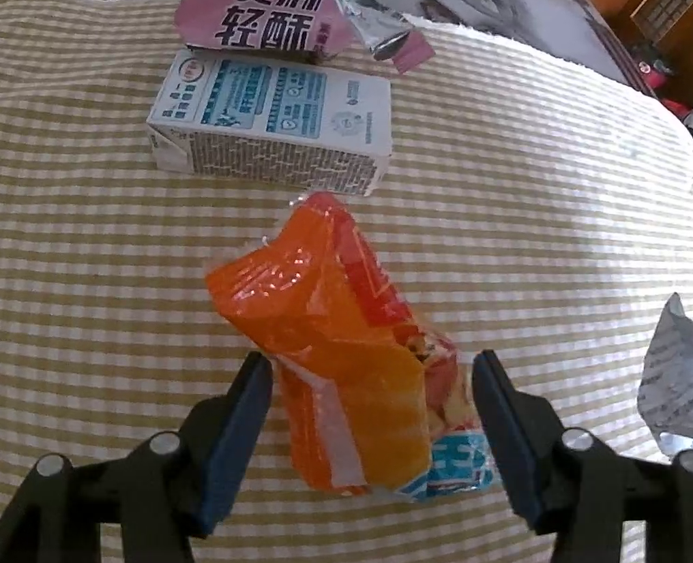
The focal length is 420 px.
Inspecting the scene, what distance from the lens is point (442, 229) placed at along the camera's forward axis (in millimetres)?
211

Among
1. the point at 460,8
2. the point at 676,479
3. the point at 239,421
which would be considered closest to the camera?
the point at 676,479

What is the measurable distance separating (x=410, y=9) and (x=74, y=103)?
25.3cm

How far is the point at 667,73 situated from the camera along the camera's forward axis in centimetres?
151.9

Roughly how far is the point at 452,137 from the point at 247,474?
21.0 centimetres

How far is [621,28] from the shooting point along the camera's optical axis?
70.97 inches

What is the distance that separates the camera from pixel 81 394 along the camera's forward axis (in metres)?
0.148

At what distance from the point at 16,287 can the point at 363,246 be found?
165 mm

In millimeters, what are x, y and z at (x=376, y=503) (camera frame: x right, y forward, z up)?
(11, 160, -95)

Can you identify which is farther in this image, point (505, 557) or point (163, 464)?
point (505, 557)

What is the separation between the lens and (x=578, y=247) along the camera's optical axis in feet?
0.752

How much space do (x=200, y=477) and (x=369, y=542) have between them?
115 mm

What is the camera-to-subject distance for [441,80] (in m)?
0.251

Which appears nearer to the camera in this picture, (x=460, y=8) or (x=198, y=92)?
(x=198, y=92)

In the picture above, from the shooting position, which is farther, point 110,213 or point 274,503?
point 110,213

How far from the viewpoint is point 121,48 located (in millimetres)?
208

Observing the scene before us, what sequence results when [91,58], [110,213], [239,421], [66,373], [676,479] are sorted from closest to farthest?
[676,479]
[239,421]
[66,373]
[110,213]
[91,58]

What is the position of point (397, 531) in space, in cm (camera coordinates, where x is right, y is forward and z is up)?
(2.0, 15.7, -10.9)

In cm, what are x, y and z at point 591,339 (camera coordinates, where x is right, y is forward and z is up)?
(13.9, 21.0, -3.6)

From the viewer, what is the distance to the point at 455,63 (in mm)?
261

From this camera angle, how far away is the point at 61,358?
150mm

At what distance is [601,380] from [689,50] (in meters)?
2.486

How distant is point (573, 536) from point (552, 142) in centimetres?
27.0
